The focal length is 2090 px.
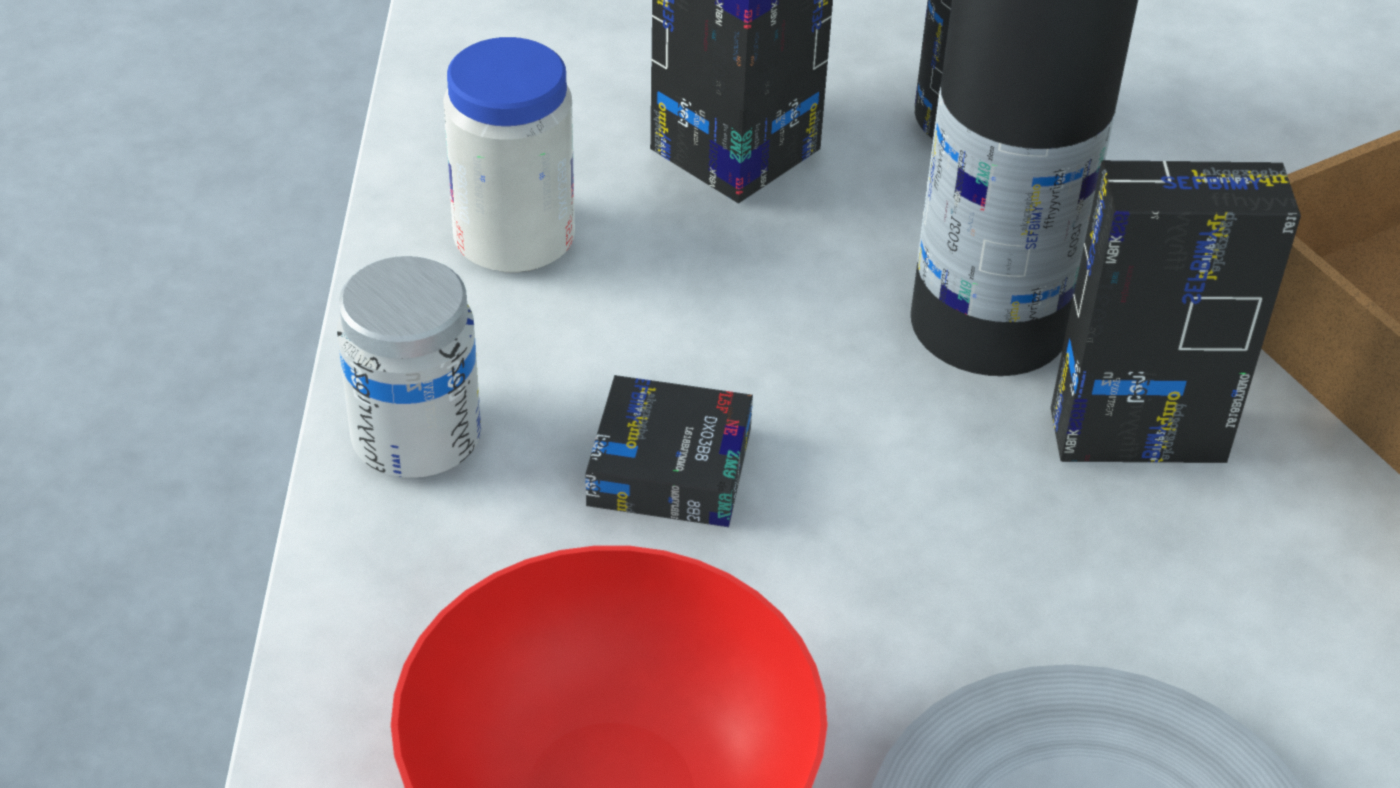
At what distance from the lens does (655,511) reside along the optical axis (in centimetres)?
104.6

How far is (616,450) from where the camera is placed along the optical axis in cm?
104.5

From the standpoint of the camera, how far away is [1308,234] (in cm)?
117.7

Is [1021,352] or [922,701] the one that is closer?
[922,701]

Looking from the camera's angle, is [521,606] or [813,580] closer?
[521,606]

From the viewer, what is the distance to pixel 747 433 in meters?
1.076

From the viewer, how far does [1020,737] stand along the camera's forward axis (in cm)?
94.9

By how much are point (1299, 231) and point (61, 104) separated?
78.68 inches

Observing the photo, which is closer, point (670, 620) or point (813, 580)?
point (670, 620)

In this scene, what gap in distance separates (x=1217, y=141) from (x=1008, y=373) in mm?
258

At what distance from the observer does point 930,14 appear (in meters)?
1.221

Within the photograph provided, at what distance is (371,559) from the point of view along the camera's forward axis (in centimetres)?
102.5

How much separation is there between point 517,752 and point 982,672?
22.2cm

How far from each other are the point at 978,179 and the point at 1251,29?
413 millimetres

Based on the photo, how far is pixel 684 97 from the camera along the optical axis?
120.8cm

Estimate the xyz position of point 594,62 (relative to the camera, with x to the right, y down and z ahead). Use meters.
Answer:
(-0.067, -0.209, 1.320)

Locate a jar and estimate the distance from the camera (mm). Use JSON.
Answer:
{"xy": [409, 366], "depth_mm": 1004}

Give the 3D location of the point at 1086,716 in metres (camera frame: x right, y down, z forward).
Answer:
(0.177, 0.147, 0.956)
